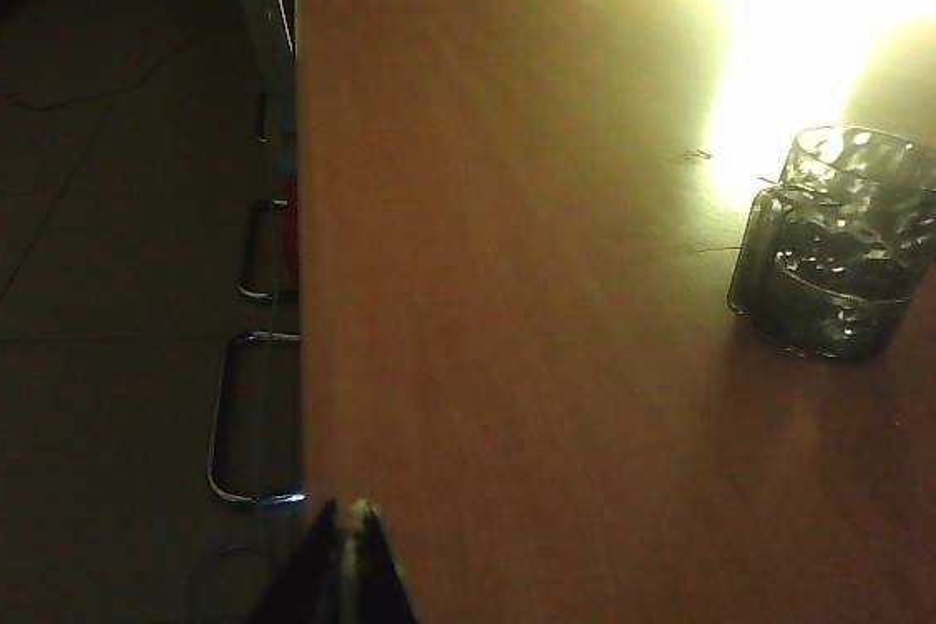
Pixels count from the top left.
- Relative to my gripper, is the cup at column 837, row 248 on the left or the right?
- right
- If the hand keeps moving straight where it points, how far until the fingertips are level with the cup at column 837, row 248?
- about 239 millimeters
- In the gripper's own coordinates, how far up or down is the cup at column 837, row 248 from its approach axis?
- down 99 millimeters
